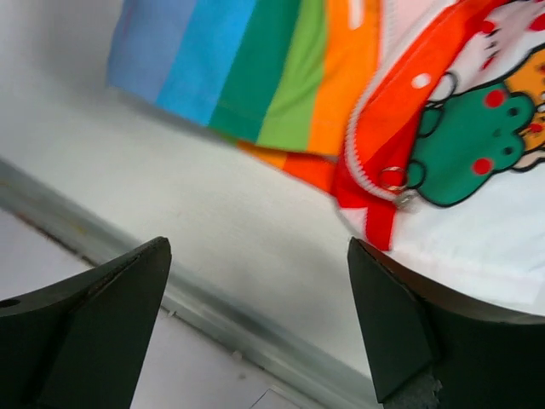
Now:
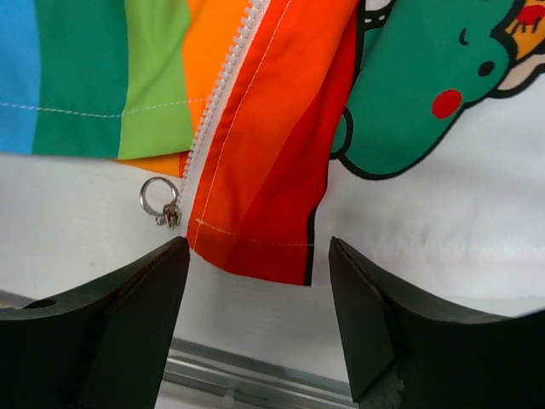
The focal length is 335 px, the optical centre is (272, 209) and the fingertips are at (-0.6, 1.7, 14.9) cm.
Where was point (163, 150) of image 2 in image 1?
[284, 147]
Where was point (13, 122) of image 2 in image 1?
[200, 106]
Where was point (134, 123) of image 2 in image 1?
[268, 128]
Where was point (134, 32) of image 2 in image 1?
[285, 74]
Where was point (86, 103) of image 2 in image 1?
[244, 108]
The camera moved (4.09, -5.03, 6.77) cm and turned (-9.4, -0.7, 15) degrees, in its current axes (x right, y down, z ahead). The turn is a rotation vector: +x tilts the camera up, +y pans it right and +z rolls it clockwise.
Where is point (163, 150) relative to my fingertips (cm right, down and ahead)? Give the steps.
Match in image 1: (284, 147)
Lens distortion: small
Without the rotation = (284, 147) rotated by (9.4, 0.7, -15) degrees = (264, 87)
Parallax in x = 264 − 163 = 101 px
Pixels from centre = 264 − 272 = -8 px
Depth = (focal length × move right − pixels from centre × move ahead) / parallax = (335 × 4.09 − (-8) × 6.77) / 101 = (1370.15 − (-54.16)) / 101 = 1424.31 / 101 = 14.1 cm
Right of the camera = (x − centre x) × depth / focal length = (163 − 272) × 14.1 / 335 = -4.6 cm
Down from the camera = (y − centre y) × depth / focal length = (150 − 209) × 14.1 / 335 = -2.5 cm
From the fingertips = (right, down, depth) − fingertips = (-4.6, -2.5, 14.1) − (-0.6, 1.7, 14.9) = (-4.0, -4.2, -0.8) cm
Between the fingers? no
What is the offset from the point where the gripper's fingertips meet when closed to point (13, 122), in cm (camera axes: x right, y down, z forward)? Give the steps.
Match in image 1: (200, 106)
Lens distortion: small
Without the rotation = (200, 106) rotated by (9.4, 0.7, -15) degrees = (167, 67)
Parallax in x = 167 − 13 = 154 px
Pixels from centre = 167 − 272 = -105 px
Depth = (focal length × move right − pixels from centre × move ahead) / parallax = (335 × 4.09 − (-105) × 6.77) / 154 = (1370.15 − (-710.85)) / 154 = 2081 / 154 = 13.5 cm
Right of the camera ≈ -10.6 cm
Down from the camera ≈ -3.6 cm
From the fingertips = (right, down, depth) − fingertips = (-10.6, -3.6, 13.5) − (-0.6, 1.7, 14.9) = (-10.0, -5.3, -1.4) cm
Between the fingers? no
